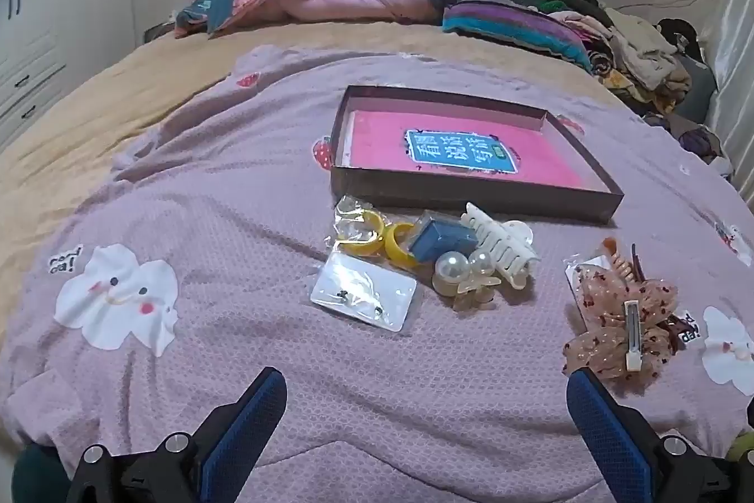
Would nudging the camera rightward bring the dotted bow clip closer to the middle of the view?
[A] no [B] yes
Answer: [B]
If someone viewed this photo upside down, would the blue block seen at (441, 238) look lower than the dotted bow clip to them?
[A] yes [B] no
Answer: [A]
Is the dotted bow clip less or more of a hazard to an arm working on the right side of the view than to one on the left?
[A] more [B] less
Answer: [A]
